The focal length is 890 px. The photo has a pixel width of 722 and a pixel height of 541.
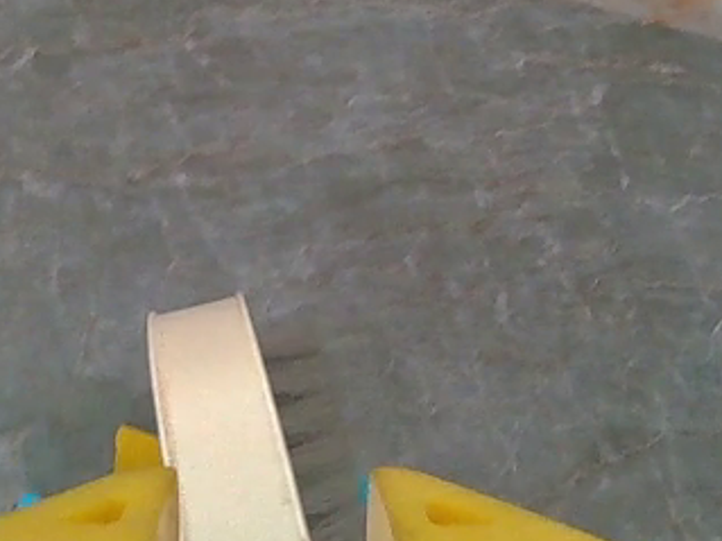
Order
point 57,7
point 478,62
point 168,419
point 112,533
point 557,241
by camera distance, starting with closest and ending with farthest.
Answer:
point 112,533, point 168,419, point 57,7, point 557,241, point 478,62

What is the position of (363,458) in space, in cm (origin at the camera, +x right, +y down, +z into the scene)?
(0.0, 5.2, 25.7)

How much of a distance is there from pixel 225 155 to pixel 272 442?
13.4 centimetres

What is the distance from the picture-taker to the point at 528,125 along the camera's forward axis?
1.061 feet

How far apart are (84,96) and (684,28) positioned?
24.7 centimetres

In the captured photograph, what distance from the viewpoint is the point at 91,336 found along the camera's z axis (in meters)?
0.244

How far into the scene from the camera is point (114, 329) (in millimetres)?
247

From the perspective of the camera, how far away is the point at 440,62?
1.058ft

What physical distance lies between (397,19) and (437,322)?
0.387 feet

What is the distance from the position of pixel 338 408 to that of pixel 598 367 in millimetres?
88

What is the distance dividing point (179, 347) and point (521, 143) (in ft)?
0.593

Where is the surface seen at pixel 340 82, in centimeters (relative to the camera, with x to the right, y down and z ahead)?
(-0.7, -6.6, 30.5)

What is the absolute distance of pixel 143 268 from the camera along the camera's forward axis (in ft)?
0.841

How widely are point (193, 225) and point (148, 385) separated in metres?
0.051

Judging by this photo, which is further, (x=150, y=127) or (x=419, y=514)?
(x=150, y=127)

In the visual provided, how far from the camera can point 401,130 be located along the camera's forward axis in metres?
0.305

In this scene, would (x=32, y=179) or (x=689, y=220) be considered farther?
(x=689, y=220)

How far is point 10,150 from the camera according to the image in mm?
257

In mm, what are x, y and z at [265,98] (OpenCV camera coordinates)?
(-32, -58, 293)

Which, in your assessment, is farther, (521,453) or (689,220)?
(689,220)

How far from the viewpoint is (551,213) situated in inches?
12.25

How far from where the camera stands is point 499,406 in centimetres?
27.7

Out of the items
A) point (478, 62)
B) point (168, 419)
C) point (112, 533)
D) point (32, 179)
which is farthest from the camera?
point (478, 62)
